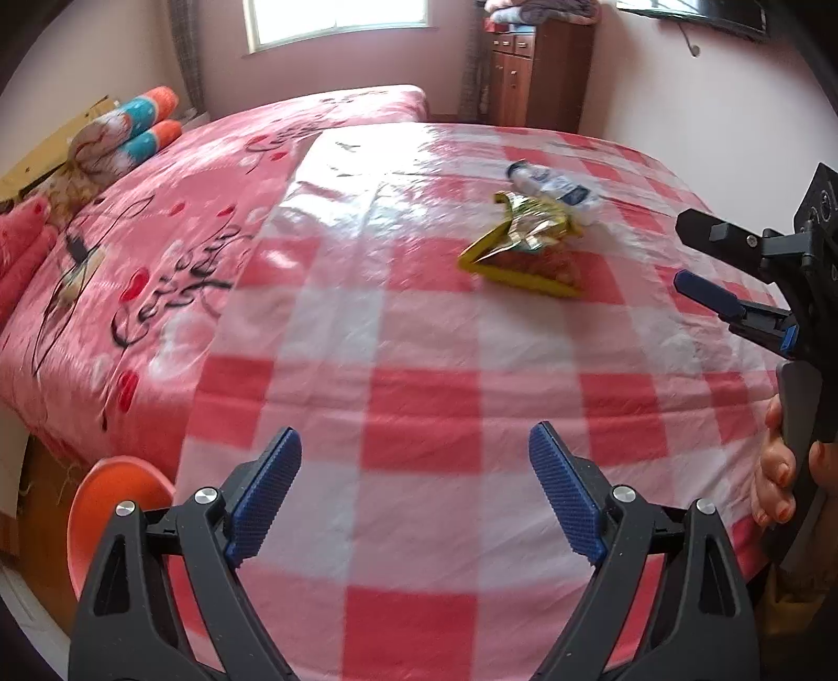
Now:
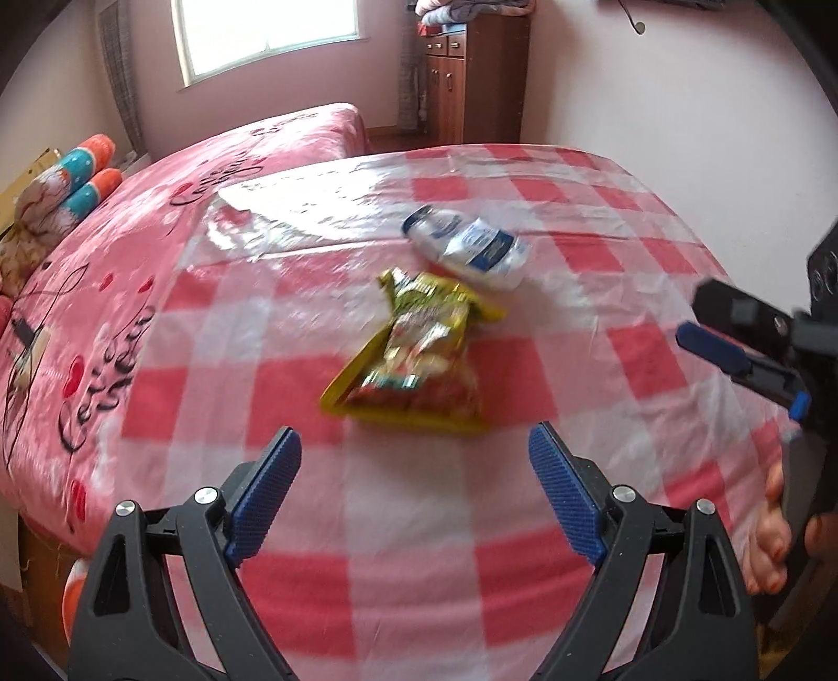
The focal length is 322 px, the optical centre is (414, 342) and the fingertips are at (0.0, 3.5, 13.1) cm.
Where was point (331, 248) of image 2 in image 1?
[444, 177]
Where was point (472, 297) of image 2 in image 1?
[567, 213]
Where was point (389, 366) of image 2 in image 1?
[514, 240]
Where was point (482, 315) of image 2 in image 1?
[571, 228]
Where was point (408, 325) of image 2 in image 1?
[525, 220]
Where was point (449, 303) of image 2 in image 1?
[554, 211]
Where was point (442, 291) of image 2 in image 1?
[548, 205]
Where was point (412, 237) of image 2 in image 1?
[513, 178]
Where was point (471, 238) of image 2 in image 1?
[559, 184]
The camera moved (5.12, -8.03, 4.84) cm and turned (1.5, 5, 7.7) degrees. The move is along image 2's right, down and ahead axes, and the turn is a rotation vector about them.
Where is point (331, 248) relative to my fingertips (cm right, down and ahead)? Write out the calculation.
In image 1: (444, 177)
Lens distortion: too large to triangulate
Estimated depth ≈ 24.4 cm
Right of the camera ≈ -6.7 cm
Down from the camera ≈ -7.6 cm
Offset = (right, down, depth) - fingertips = (-6.7, -7.6, 24.4) - (0.0, 3.5, 13.1) = (-6.7, -11.1, 11.3) cm
If I closed now, would that point be between the fingertips? no
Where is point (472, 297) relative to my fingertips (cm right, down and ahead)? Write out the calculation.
In image 1: (567, 213)
Lens distortion: too large to triangulate
Estimated depth ≈ 17.2 cm
Right of the camera = (x - centre x) * depth / focal length = (472 - 414) * 17.2 / 322 = 3.1 cm
Down from the camera = (y - centre y) * depth / focal length = (297 - 342) * 17.2 / 322 = -2.4 cm
Offset = (right, down, depth) - fingertips = (3.1, -2.4, 17.2) - (0.0, 3.5, 13.1) = (3.1, -5.9, 4.1) cm
If I closed now, would that point be between the fingertips? no
